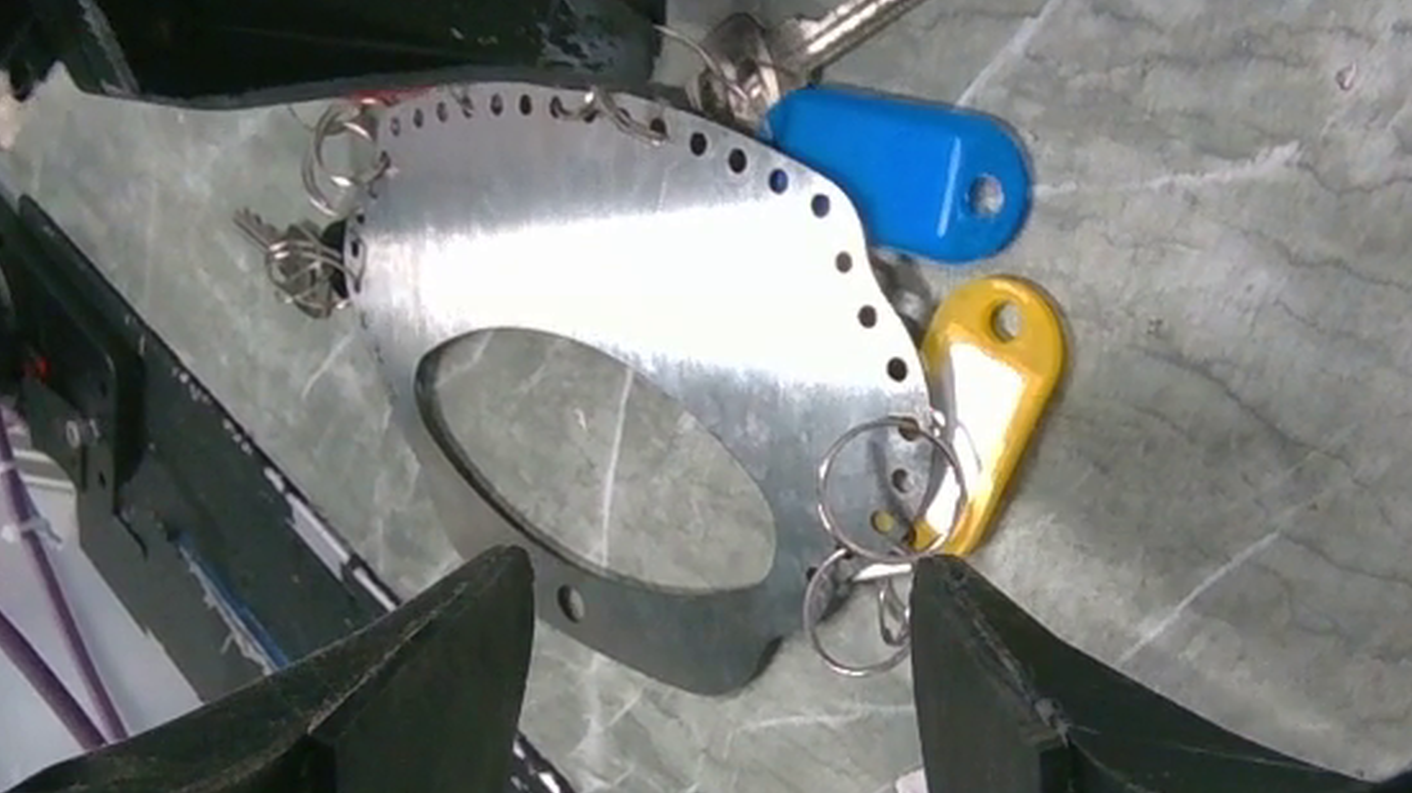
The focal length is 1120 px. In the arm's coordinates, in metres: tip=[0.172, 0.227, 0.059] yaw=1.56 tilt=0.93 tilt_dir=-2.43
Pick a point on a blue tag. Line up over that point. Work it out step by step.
Blue tag: at (930, 168)
Spot straight below the gripper: (925, 499)
Offset right in the image ≈ 0.003 m
Offset up in the image ≈ 0.053 m
Image right, in the arm's axes = (cos(yaw), sin(yaw)) = (cos(1.56), sin(1.56)) = (0.011, 1.000)
Image up, in the arm's axes = (-sin(yaw), cos(yaw)) = (-1.000, 0.011)
Move = offset right * image right + offset up * image up = 0.003 * (0.011, 1.000) + 0.053 * (-1.000, 0.011) = (-0.053, 0.004) m
Goal = tip + move = (0.172, 0.227) + (-0.053, 0.004) = (0.119, 0.231) m
Distance to move = sqrt((-0.053)^2 + 0.004^2) = 0.053 m
Already lined up (within 0.02 m)? 0.053 >= 0.02, so no
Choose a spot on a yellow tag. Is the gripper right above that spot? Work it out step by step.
Yellow tag: at (997, 347)
Spot straight below the gripper: (925, 499)
Offset right in the image ≈ 0.013 m
Offset up in the image ≈ 0.026 m
Image right, in the arm's axes = (cos(yaw), sin(yaw)) = (cos(1.56), sin(1.56)) = (0.011, 1.000)
Image up, in the arm's axes = (-sin(yaw), cos(yaw)) = (-1.000, 0.011)
Move = offset right * image right + offset up * image up = 0.013 * (0.011, 1.000) + 0.026 * (-1.000, 0.011) = (-0.026, 0.013) m
Goal = tip + move = (0.172, 0.227) + (-0.026, 0.013) = (0.146, 0.240) m
Distance to move = sqrt((-0.026)^2 + 0.013^2) = 0.029 m
Lined up (within 0.02 m)? 0.029 >= 0.02, so no
